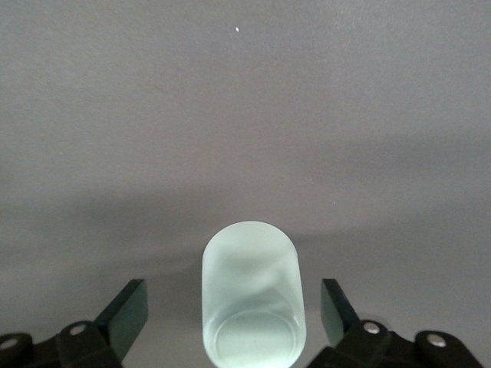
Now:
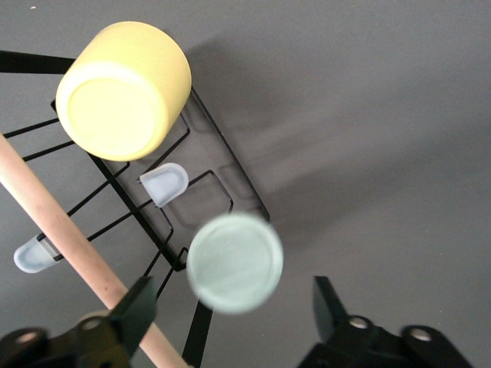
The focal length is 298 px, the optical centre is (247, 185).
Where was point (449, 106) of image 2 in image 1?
[154, 269]
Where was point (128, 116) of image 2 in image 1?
out of view
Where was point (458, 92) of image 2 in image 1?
[165, 257]
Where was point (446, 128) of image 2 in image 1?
[150, 292]
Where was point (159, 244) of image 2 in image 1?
out of view
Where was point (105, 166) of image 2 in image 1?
out of view
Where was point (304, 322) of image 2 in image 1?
out of view
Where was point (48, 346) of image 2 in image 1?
on the gripper
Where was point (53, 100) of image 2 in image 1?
out of view
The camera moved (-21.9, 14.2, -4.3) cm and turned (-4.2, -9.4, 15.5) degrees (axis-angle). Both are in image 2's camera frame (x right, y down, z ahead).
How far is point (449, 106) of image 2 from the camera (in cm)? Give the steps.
Same point in image 1: (154, 269)
Lens distortion: small
With the camera's turn undone = (154, 269) rotated by (4.2, 9.4, -15.5) degrees = (228, 258)
Parallax in x = 228 − 449 = -221 px
Pixels from centre = 228 − 247 = -19 px
Depth = (focal length × move right − pixels from centre × move ahead) ÷ parallax = (298 × (-21.9) − (-19) × (-4.3)) ÷ (-221) = (-6526.2 − 81.7) ÷ (-221) = -6607.9 ÷ (-221) = 29.9 cm
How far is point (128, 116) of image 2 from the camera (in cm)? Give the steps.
Same point in image 1: out of view, so can't triangulate
Estimated depth ≈ 15.5 cm
